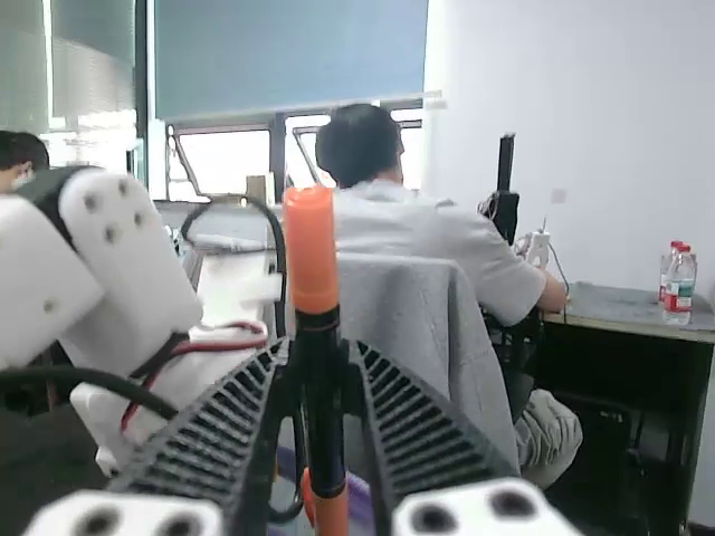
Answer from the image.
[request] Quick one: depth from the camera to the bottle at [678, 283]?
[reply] about 5 feet
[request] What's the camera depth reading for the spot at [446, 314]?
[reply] about 2 feet
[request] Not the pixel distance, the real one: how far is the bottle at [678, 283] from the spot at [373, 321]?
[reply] about 4 feet
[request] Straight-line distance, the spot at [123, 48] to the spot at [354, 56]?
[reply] about 5 feet
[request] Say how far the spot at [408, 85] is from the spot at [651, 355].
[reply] about 4 feet
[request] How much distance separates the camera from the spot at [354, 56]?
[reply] about 7 feet
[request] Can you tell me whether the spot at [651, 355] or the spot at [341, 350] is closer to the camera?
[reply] the spot at [341, 350]
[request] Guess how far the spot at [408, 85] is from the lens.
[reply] about 7 feet
